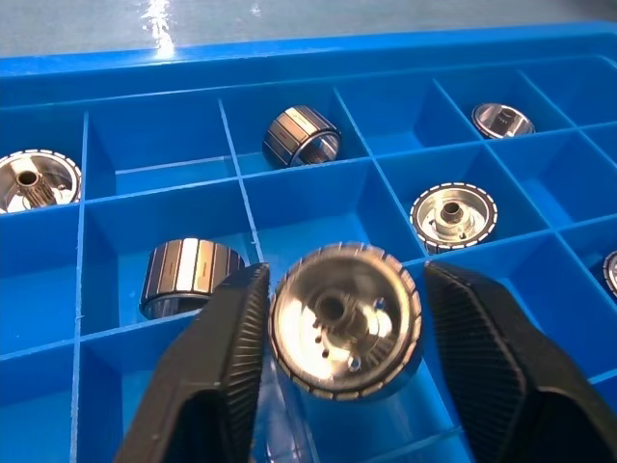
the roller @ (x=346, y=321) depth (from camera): 10 cm
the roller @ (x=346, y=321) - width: 4 cm
